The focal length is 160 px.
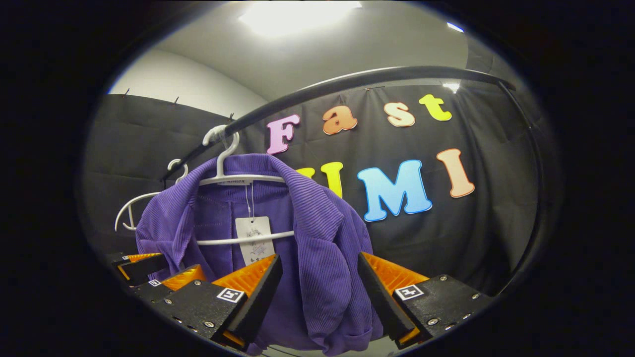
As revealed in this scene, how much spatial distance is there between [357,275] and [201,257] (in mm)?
232

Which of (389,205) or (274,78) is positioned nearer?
(389,205)

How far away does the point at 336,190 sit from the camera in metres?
0.84

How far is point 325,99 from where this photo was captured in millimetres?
1055

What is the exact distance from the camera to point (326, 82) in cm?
13.1

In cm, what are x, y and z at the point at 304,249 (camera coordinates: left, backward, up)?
(1.8, -19.0, -9.8)

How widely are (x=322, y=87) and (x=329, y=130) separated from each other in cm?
86.6

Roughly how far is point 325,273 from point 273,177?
16.5 centimetres

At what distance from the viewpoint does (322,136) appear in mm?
963

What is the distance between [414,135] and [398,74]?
2.628 feet

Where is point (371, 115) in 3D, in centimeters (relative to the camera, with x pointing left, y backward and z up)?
(-32.8, -88.2, 47.5)

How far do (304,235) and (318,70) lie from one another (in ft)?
8.25

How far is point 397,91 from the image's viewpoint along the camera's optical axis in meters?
0.87

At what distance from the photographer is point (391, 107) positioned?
2.776 ft

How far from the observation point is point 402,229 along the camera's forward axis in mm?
652

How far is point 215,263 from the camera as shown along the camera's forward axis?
0.565ft

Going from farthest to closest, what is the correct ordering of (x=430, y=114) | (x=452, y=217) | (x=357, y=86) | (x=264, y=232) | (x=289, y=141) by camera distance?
1. (x=289, y=141)
2. (x=430, y=114)
3. (x=452, y=217)
4. (x=264, y=232)
5. (x=357, y=86)

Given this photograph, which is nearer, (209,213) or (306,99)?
(306,99)

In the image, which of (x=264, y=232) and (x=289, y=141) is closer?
(x=264, y=232)

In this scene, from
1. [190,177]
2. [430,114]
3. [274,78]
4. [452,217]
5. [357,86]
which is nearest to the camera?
[357,86]

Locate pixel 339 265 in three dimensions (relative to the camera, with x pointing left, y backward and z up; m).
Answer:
(-0.028, -0.187, -0.126)

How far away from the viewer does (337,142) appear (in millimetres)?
914

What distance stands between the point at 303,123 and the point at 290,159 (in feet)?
1.02
